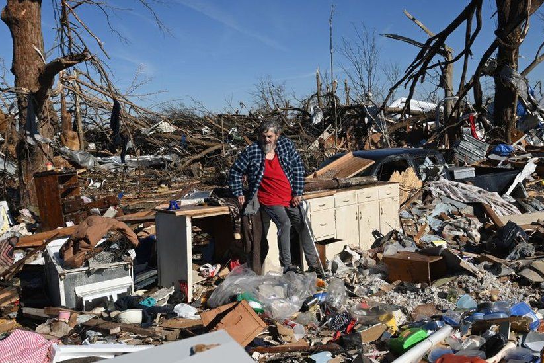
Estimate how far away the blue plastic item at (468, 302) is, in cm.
554.3
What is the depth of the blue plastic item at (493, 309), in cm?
522.3
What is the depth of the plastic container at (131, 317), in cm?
550.4
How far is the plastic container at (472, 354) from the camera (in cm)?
420.3
